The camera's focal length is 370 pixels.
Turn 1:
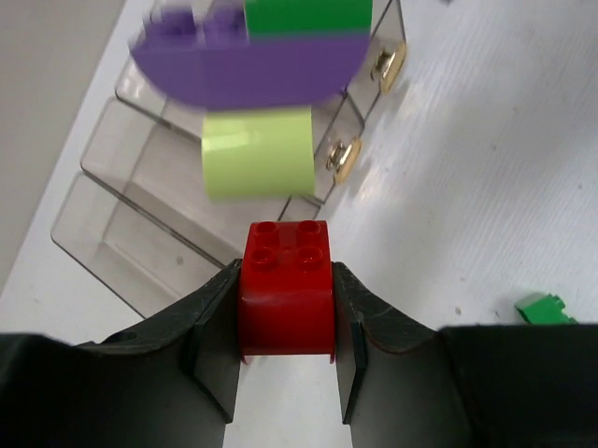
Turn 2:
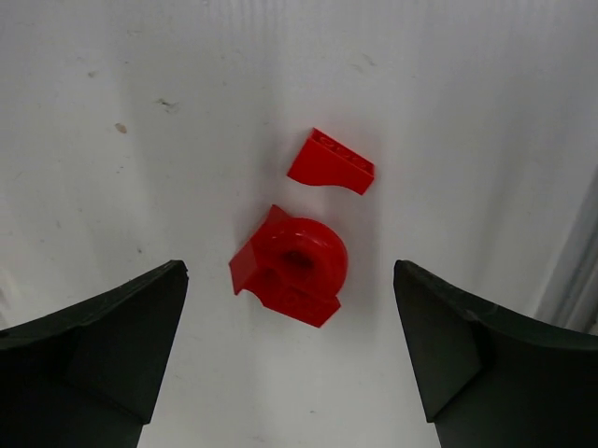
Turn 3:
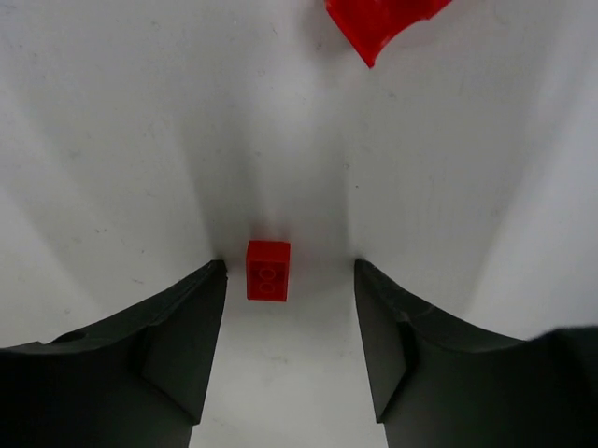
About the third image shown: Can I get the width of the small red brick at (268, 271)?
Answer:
0.6in
